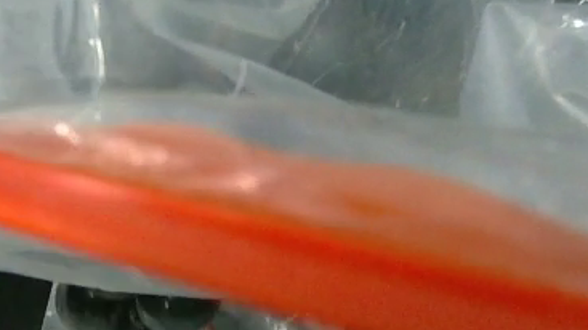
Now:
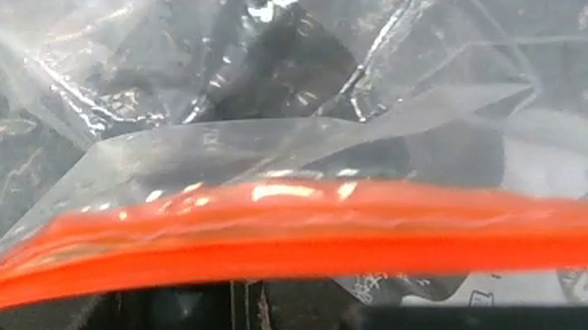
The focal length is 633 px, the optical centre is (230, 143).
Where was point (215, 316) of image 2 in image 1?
moved
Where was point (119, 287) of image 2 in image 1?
on the gripper
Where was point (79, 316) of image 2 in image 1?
on the gripper
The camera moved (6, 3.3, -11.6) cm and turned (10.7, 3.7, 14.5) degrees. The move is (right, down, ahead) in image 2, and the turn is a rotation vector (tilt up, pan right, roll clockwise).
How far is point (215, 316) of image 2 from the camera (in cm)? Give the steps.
Same point in image 1: it moved, so can't triangulate
Depth by eye: about 11.5 cm
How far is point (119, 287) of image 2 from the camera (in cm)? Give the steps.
Same point in image 1: it moves with the camera, so can't triangulate
Depth by eye: about 9.2 cm
